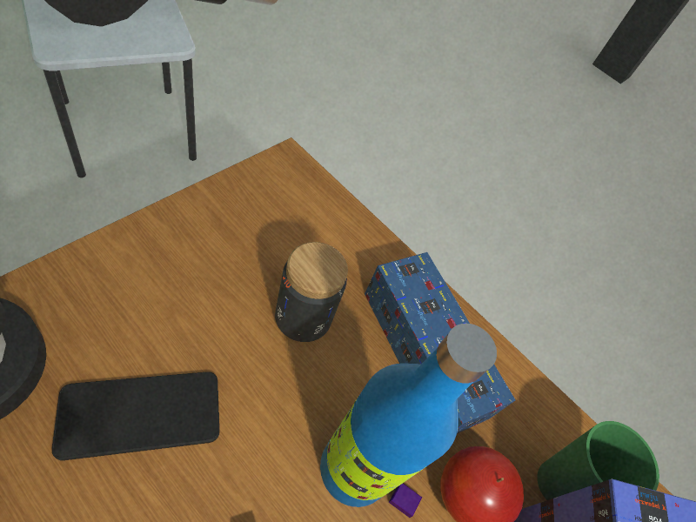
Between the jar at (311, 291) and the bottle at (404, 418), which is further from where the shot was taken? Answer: jar
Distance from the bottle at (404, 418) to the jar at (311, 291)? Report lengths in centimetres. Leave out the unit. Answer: 19.5
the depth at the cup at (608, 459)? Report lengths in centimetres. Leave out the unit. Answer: 53.2
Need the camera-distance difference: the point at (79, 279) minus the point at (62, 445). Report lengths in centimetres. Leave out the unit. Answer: 10.5
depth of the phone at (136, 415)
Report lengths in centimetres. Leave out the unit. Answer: 50.9
